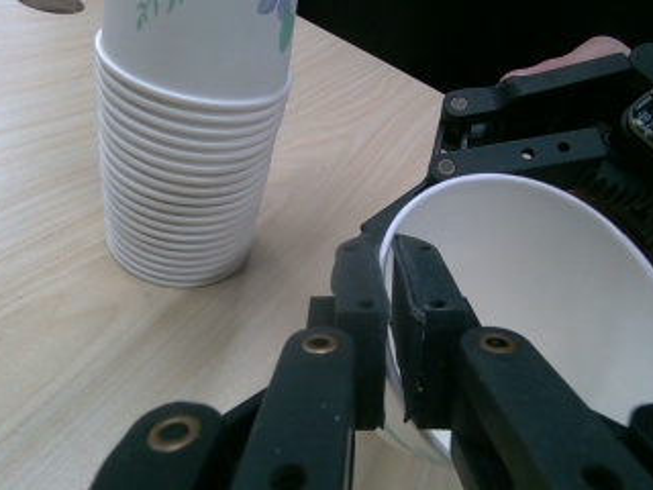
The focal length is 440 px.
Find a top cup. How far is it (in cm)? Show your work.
Location: (205, 47)
Opposite edges: (105, 51), (290, 51)
Span in the image = 290 - 105 = 185 px
Real span ≈ 6.2 cm
Distance = focal length * real span / span in the image = 440 * 6.2 / 185 = 14.7 cm
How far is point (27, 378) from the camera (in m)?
0.17
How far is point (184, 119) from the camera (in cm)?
15.3
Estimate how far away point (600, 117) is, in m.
0.14
